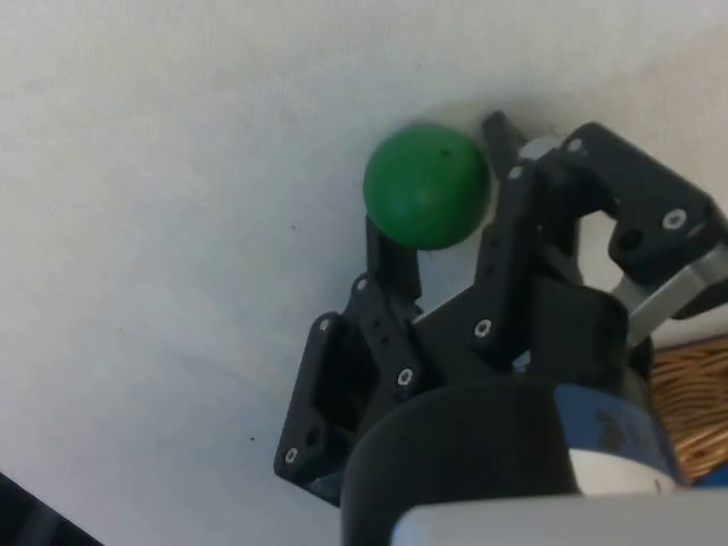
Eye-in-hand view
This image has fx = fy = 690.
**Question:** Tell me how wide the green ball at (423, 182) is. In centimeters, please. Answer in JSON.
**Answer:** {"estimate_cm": 4.2}

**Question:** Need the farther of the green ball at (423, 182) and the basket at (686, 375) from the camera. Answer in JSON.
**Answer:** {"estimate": "basket"}

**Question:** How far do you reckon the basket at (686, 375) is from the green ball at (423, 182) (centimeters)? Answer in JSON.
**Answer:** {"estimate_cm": 14.9}

